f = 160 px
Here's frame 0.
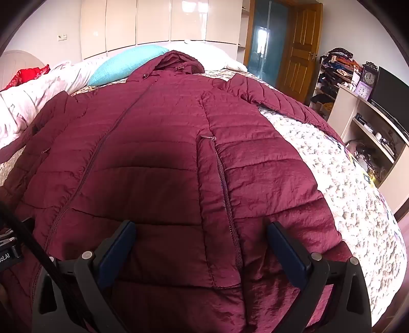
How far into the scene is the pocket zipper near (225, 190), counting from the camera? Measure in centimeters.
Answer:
13.0
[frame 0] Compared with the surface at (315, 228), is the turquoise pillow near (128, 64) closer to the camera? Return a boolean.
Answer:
false
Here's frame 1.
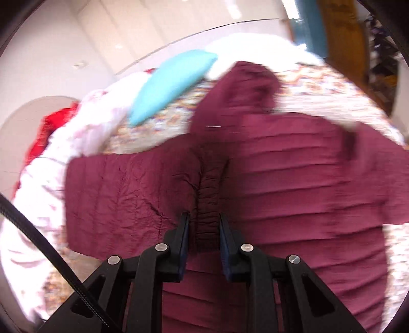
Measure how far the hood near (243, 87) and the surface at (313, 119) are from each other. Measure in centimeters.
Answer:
19.0
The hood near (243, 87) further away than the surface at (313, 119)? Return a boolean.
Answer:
true
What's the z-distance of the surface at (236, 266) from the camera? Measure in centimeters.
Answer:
6.7
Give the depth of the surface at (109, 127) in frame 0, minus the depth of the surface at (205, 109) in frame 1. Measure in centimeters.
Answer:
-11.5
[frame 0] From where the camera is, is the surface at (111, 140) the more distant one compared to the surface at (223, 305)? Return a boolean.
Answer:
true
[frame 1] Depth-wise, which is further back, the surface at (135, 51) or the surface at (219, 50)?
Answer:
surface at (135, 51)
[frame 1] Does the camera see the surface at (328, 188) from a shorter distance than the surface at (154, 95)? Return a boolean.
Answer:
true
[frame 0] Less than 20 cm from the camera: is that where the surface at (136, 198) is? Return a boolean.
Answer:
true
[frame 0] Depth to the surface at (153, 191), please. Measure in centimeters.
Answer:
12.7
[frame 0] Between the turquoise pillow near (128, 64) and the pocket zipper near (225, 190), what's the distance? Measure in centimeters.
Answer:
79.8
